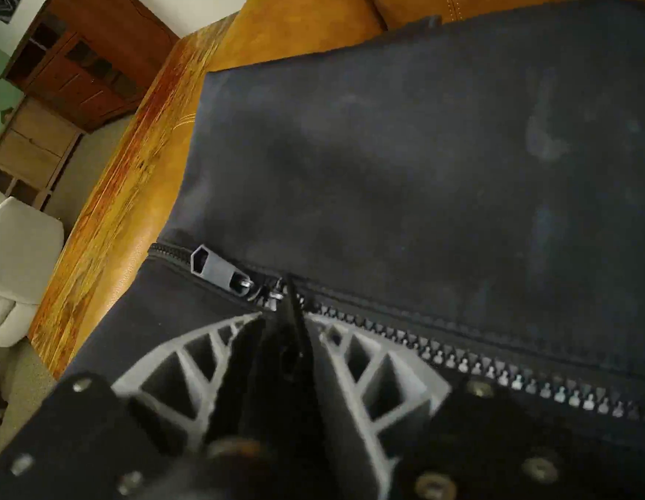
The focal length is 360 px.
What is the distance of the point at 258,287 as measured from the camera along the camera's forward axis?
0.136m

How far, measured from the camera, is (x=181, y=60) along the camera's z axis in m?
1.118

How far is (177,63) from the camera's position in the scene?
1.130 meters

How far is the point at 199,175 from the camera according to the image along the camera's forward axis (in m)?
0.160

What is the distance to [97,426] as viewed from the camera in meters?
0.061

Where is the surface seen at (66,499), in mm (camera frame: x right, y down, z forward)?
(-38, 39, 45)

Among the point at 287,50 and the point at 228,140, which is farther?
the point at 287,50

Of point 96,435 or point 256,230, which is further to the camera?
point 256,230

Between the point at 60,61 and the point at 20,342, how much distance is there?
1.986m

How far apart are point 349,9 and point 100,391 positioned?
1.723ft

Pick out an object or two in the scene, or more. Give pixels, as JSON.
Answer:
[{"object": "zipper", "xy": [525, 378]}]

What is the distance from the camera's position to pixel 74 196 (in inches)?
101.91

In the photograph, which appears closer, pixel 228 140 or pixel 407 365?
pixel 407 365

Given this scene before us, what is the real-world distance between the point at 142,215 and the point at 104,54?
2187 mm

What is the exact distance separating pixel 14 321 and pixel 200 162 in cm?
243.1

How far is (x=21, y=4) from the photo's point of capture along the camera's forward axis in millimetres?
2029

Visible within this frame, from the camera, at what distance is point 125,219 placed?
0.850 metres

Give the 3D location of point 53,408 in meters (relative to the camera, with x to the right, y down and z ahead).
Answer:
(-0.054, 0.033, 0.063)
